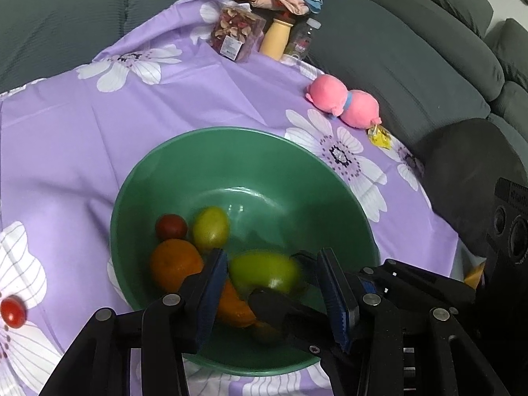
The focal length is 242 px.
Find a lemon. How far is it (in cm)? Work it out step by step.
Pixel: (210, 227)
Opposite edges: (191, 236), (229, 221)
Size in pixels = √((229 − 191)² + (236 − 221)²) = 41 px
True size ≈ 3.7 cm
Depth = focal length × true size / size in pixels = 242 × 3.7 / 41 = 21.8 cm
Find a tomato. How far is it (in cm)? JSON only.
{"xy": [171, 227], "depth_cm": 19.7}
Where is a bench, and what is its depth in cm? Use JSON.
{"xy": [81, 143], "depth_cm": 22.3}
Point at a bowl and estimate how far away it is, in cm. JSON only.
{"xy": [238, 133], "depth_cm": 22.3}
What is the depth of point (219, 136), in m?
0.216
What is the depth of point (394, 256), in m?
0.322
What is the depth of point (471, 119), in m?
0.471
